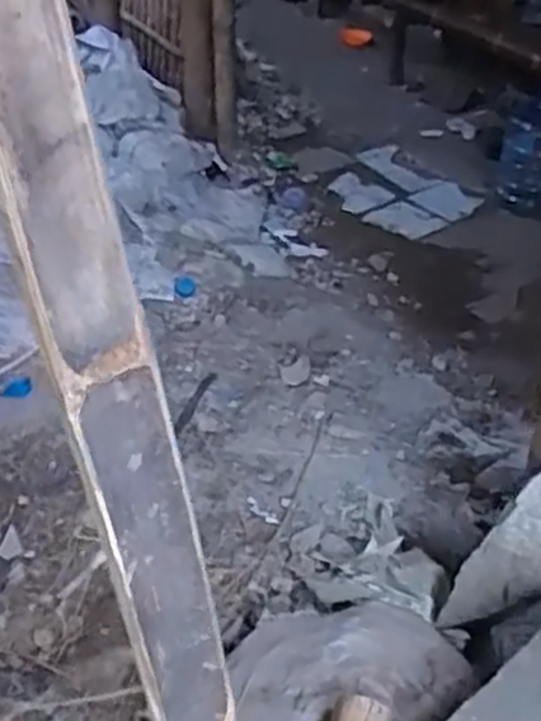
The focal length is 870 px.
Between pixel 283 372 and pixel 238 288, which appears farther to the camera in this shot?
pixel 238 288

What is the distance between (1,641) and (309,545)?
55.7 cm

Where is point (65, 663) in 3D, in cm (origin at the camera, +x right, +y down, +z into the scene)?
(-32.5, 47.9, 137.4)

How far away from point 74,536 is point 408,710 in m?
0.717

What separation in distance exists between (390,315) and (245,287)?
1.620ft

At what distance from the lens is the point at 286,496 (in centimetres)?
172.7

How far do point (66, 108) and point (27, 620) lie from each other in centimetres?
124.2

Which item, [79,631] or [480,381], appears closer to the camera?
[79,631]

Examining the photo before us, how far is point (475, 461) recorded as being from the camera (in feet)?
6.083

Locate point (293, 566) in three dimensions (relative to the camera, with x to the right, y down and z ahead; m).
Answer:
(0.040, 0.359, 1.533)

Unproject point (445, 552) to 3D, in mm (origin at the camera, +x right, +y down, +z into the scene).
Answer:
(309, 342, 1582)

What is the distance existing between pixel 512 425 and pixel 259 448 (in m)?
0.570

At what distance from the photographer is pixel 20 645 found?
4.612 feet

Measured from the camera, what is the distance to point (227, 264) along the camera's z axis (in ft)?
8.380

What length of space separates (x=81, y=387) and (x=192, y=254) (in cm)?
220.9

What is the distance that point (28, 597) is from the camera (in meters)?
1.493

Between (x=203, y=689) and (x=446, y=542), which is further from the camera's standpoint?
(x=446, y=542)

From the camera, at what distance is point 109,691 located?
130.3 centimetres

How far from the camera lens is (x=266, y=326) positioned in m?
2.309

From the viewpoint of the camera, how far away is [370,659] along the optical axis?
1194 millimetres

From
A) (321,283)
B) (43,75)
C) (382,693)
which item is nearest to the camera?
(43,75)

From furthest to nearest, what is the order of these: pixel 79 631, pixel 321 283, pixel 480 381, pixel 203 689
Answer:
1. pixel 321 283
2. pixel 480 381
3. pixel 79 631
4. pixel 203 689

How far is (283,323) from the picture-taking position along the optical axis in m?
2.409
